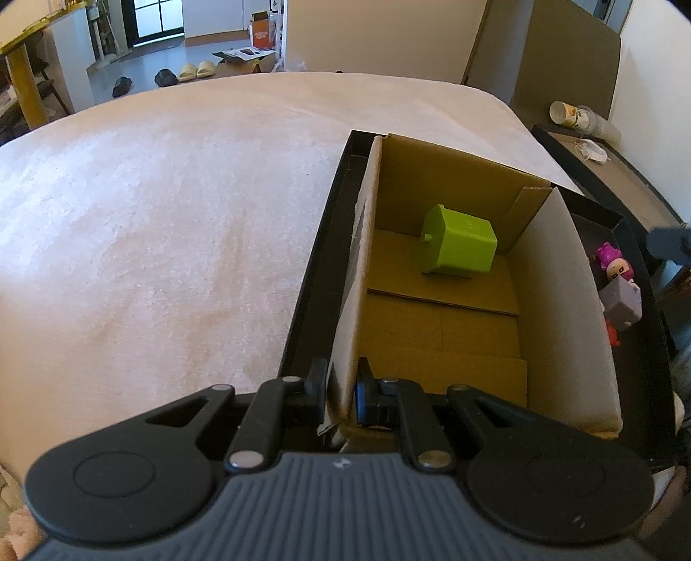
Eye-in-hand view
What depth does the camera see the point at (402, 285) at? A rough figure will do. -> 24 cm.
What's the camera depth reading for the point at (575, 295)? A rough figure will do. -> 17 cm.
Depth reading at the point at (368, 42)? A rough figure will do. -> 116 cm.
